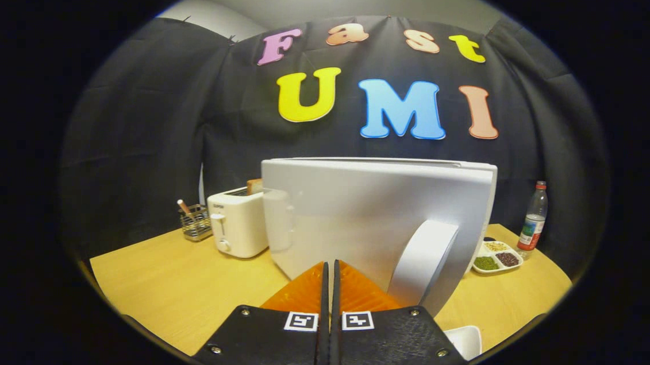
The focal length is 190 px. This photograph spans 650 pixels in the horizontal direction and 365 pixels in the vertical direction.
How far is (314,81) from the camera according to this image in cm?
75.0

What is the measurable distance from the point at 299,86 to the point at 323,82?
11.7cm

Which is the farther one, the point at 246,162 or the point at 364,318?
the point at 246,162

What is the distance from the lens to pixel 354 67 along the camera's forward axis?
69.6 centimetres

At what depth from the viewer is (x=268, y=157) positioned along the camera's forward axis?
2.667ft

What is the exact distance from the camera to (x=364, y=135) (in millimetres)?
699

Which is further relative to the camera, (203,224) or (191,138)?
(191,138)

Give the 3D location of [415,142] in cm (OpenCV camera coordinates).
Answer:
(34.2, -17.8, 64.3)

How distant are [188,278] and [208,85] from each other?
3.624 ft

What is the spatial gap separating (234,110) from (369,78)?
0.681 m

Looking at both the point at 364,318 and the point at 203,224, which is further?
the point at 203,224

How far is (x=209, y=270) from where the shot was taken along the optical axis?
0.302 meters

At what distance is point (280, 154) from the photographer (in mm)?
799

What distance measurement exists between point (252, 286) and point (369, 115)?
0.729 m

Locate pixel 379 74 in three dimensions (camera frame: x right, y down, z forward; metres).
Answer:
(0.228, -0.543, 0.666)

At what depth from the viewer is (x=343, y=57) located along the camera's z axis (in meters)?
0.710

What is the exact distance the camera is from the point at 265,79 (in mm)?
814

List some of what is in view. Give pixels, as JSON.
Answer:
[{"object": "wooden table", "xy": [180, 284]}, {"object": "curved handle", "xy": [422, 261]}]
